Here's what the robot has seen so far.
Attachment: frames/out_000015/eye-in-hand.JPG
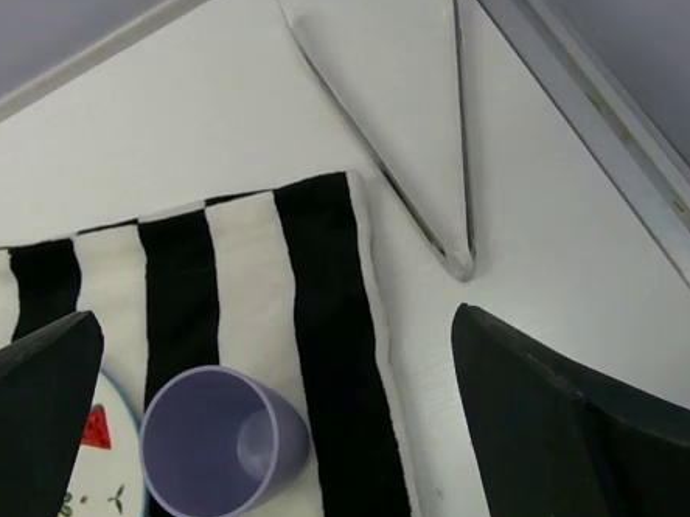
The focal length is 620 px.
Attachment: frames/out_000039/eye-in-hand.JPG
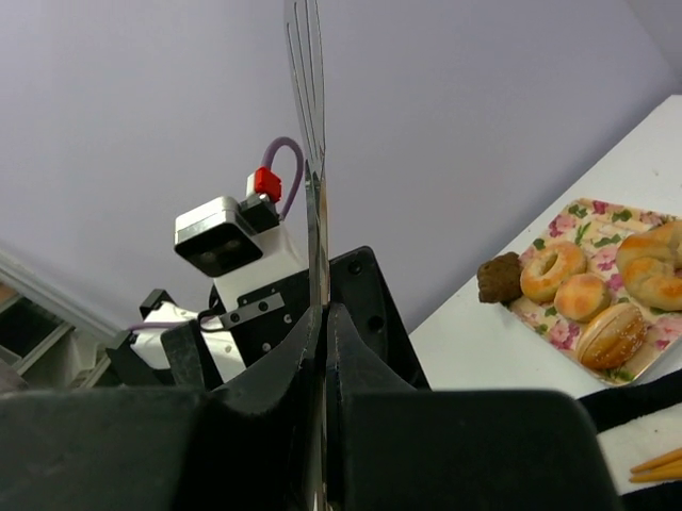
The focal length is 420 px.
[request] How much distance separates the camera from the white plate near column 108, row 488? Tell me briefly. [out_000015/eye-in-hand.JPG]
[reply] The camera is 0.416 m from the white plate near column 108, row 488.
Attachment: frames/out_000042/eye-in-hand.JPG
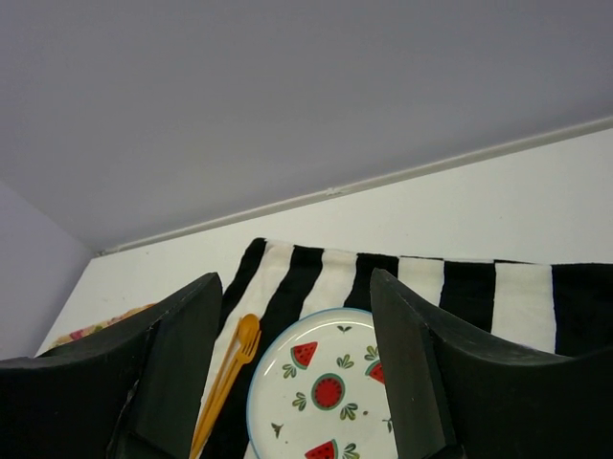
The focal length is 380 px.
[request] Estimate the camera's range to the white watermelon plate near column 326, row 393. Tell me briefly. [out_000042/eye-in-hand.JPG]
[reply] 0.428 m or so.
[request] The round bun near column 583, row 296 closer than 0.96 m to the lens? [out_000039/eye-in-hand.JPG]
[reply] yes
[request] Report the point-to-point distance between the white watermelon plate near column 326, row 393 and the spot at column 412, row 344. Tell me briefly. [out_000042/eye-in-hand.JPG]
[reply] Roughly 0.371 m in a straight line.
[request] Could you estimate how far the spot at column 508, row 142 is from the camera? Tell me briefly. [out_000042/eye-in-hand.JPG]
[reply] Close to 0.579 m.
